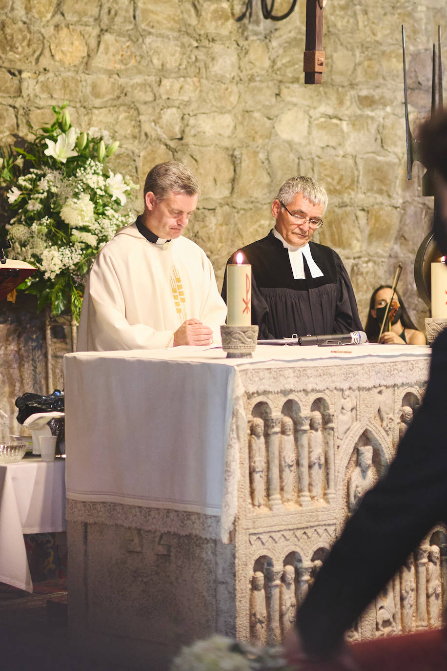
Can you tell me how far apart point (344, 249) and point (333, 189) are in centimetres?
49

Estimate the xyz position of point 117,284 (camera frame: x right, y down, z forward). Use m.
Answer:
(-0.48, -0.23, 7.12)

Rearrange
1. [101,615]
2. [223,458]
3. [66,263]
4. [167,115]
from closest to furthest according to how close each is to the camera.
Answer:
[223,458], [101,615], [66,263], [167,115]

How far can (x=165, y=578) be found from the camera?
4788mm

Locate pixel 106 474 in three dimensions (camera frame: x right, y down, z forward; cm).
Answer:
(-38, 45, 505)

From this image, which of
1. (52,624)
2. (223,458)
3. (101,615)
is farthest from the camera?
(52,624)

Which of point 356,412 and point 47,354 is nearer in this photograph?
point 356,412

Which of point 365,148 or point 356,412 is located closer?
point 356,412

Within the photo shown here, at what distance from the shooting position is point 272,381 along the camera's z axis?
179 inches

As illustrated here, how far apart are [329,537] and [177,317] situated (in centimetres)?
277

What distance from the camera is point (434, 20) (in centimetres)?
1293

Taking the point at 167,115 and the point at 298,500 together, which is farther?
the point at 167,115

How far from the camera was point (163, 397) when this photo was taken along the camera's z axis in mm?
4718

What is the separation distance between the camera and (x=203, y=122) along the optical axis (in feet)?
36.8

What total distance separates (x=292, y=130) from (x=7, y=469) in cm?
665

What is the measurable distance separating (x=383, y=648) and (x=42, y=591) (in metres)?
4.98

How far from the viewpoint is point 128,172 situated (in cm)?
1077

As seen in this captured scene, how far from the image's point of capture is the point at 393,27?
12566 mm

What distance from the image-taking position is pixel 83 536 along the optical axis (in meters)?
5.22

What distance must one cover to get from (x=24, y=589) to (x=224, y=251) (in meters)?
6.08

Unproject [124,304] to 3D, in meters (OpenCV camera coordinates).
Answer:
(-0.45, -0.14, 7.12)

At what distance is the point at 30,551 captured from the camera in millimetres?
7154

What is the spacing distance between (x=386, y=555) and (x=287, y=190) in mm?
6029
